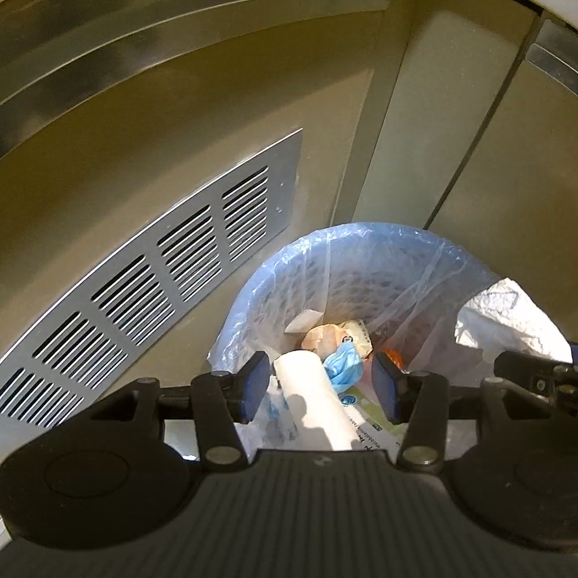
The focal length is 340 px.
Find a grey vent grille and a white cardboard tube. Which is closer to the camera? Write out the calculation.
Grey vent grille: at (73, 353), depth ≈ 11.7 cm
White cardboard tube: at (324, 426), depth ≈ 24.0 cm
Compare the depths: 11.7 < 24.0
Closer to the camera: grey vent grille
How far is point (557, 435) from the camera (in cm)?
5.6
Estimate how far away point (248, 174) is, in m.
0.151
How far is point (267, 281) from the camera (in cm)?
23.4
